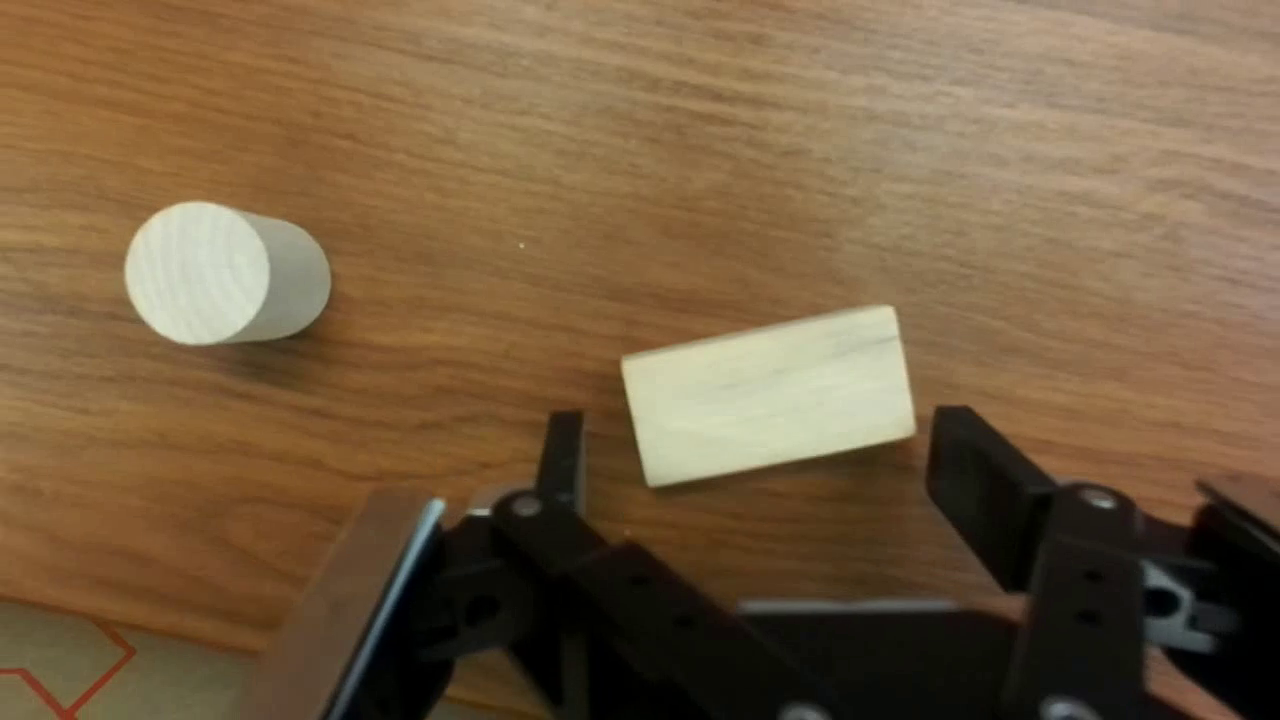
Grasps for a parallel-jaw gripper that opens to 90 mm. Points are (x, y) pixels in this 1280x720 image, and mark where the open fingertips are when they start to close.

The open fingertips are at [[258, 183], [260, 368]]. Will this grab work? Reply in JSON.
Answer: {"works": true}

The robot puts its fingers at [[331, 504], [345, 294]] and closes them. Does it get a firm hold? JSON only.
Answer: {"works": false, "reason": "finger_hits_object"}

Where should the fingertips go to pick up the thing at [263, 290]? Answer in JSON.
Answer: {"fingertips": [[260, 167], [260, 384]]}

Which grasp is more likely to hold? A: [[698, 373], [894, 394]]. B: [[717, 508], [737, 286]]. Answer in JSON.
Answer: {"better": "B", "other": "too_narrow"}

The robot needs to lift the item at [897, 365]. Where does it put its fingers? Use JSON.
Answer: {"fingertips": [[738, 282], [782, 496]]}

